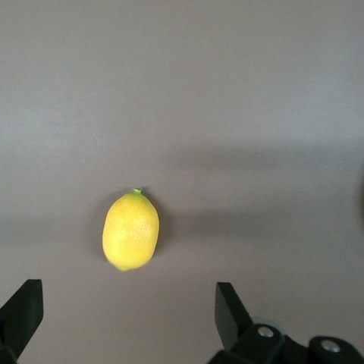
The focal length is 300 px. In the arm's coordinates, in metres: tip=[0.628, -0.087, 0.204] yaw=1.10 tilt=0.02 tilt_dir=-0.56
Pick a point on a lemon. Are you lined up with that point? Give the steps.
Lemon: at (130, 231)
Going straight down, the gripper lands at: (138, 227)
Gap right in the picture ≈ -0.008 m
Gap up in the picture ≈ -0.003 m
Picture right, in the arm's axes = (cos(yaw), sin(yaw)) = (cos(1.10), sin(1.10)) = (0.454, 0.891)
Picture up, in the arm's axes = (-sin(yaw), cos(yaw)) = (-0.891, 0.454)
Move = gap right × picture right + gap up × picture up = -0.008 × (0.454, 0.891) + (-0.003) × (-0.891, 0.454) = (-0.001, -0.008) m
New position = tip + move = (0.628, -0.087) + (-0.001, -0.008) = (0.627, -0.095) m
Distance to move = √((-0.001)² + (-0.008)²) = 0.008 m
Lined up (within 0.02 m)? 0.008 < 0.02, so yes
